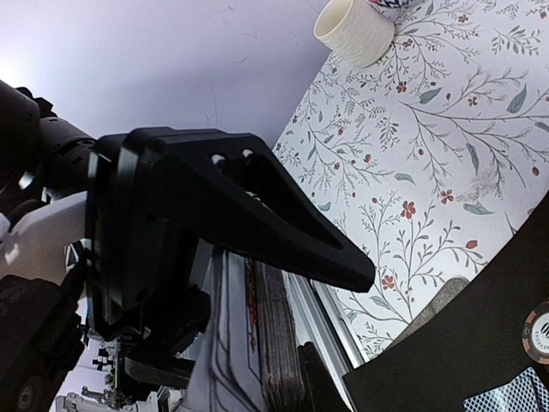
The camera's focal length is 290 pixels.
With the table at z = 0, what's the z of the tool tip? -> Roughly 190mm.
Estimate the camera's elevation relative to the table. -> Roughly 252mm.
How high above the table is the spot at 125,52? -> Roughly 347mm.
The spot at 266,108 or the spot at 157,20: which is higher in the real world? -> The spot at 157,20.
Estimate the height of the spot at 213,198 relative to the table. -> Roughly 227mm.
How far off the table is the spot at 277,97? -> Roughly 18mm.
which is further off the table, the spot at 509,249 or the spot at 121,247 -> The spot at 121,247.
